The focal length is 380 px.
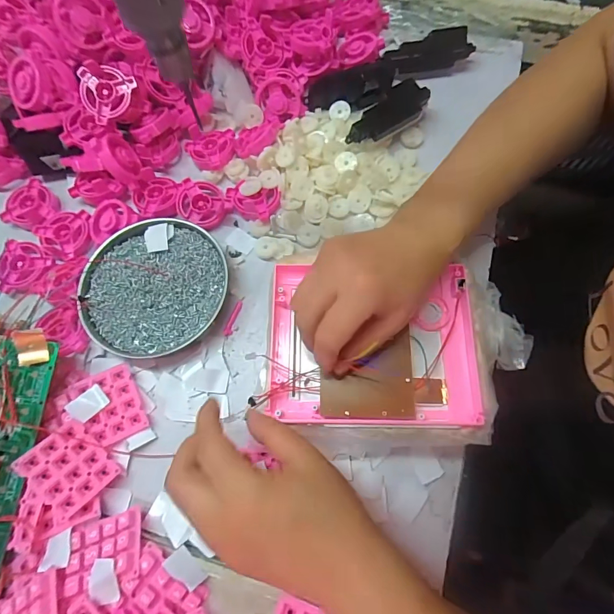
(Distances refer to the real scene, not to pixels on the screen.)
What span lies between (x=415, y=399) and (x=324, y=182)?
0.23 m

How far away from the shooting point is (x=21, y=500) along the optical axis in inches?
11.50

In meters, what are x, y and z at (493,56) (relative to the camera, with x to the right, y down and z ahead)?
(0.221, -0.297, 0.453)

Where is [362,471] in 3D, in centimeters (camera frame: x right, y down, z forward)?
(4.5, 13.5, 31.4)

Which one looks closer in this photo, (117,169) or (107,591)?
(107,591)

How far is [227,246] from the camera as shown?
387 millimetres

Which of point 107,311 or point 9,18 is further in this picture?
point 9,18

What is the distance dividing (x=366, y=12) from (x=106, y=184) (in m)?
0.35

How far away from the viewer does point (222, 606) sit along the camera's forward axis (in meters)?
0.28

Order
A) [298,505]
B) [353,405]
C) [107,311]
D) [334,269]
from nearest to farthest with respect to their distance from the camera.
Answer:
[298,505] → [334,269] → [353,405] → [107,311]

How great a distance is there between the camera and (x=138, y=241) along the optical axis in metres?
0.38

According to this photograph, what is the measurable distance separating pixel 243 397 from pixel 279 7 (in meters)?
0.42

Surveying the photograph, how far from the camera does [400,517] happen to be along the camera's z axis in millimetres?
303

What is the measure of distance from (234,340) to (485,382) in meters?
0.22

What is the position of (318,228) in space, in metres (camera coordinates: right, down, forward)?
(0.012, -0.079, 0.385)

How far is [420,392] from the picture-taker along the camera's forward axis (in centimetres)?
30.2

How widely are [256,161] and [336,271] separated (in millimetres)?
208

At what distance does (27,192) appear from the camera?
0.40 m

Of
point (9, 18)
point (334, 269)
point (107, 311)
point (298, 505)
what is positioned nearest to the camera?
point (298, 505)

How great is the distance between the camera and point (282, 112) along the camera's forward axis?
0.41 metres

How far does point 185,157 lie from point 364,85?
21.0 centimetres

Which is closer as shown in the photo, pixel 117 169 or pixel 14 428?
pixel 14 428

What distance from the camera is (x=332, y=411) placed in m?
0.30
